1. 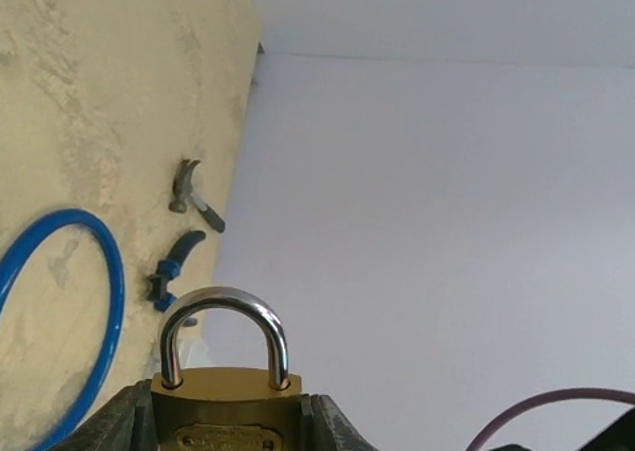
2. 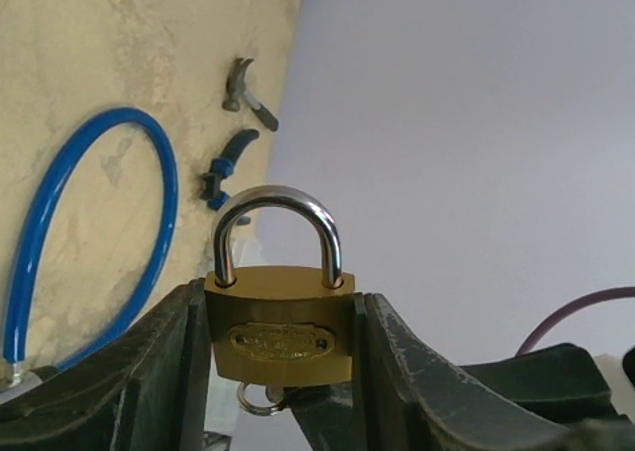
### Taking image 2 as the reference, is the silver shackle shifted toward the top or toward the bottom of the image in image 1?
toward the bottom

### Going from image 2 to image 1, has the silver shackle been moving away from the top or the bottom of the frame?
the top

